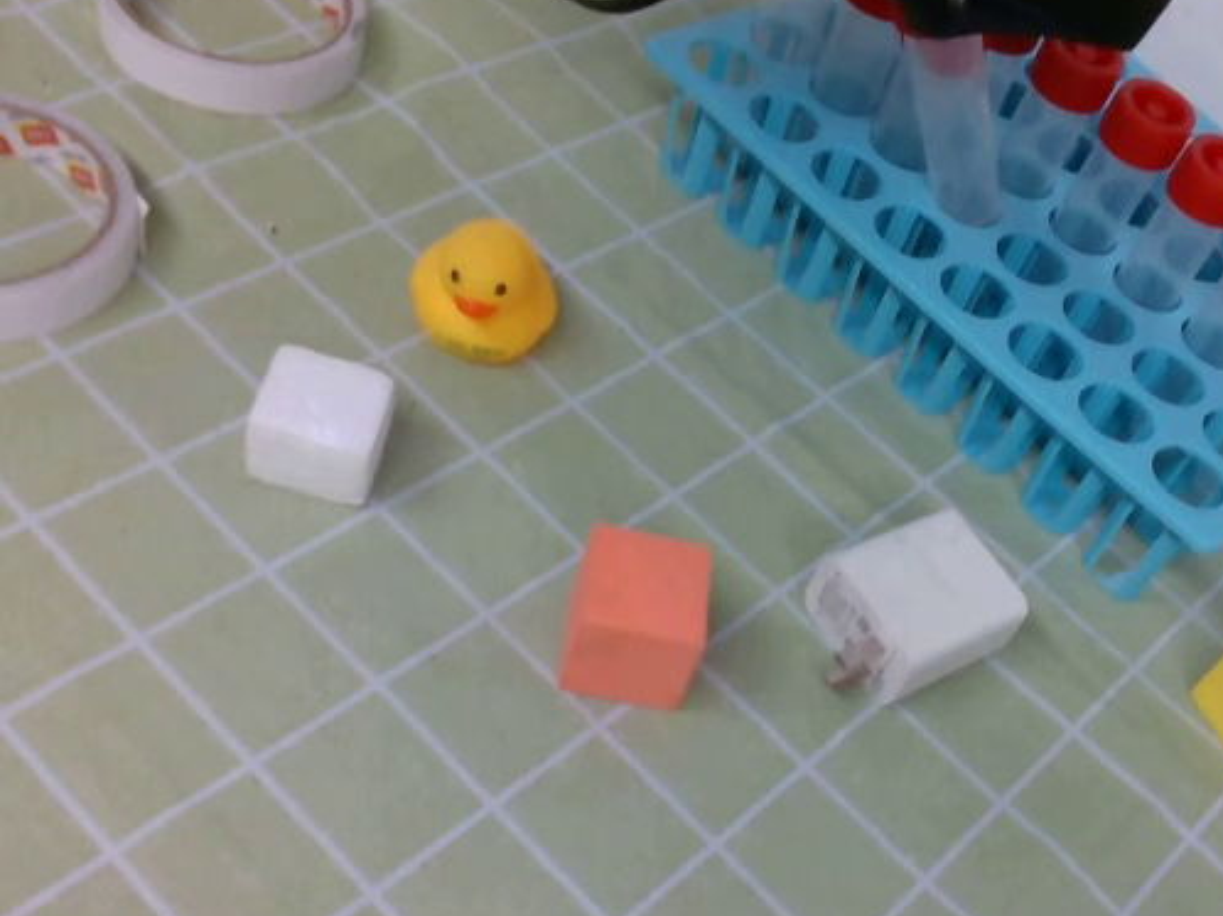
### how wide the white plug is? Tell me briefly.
Close to 6 centimeters.

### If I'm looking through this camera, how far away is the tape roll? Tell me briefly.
51 centimeters.

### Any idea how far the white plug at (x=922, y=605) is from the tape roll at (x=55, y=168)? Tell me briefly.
Just about 33 centimeters.

